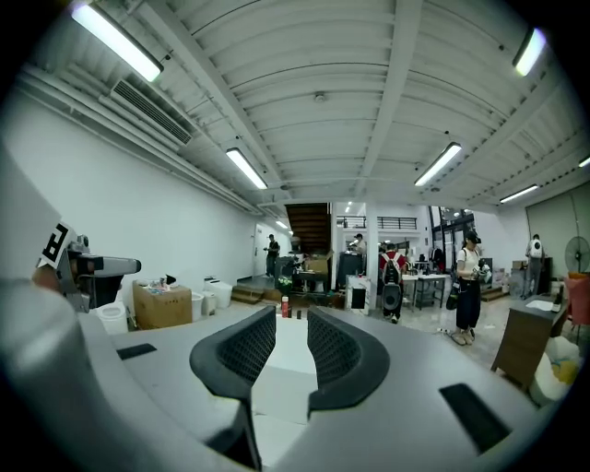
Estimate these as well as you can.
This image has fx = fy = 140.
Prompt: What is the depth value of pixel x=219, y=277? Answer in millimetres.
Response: 3177 millimetres

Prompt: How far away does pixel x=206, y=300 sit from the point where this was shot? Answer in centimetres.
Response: 212.5 centimetres

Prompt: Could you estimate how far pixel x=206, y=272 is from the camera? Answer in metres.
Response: 2.779 metres

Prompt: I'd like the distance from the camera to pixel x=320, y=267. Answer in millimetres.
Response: 3142 millimetres

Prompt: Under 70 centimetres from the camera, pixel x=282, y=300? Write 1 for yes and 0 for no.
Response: 0

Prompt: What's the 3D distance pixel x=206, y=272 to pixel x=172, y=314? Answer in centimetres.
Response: 158.9 centimetres

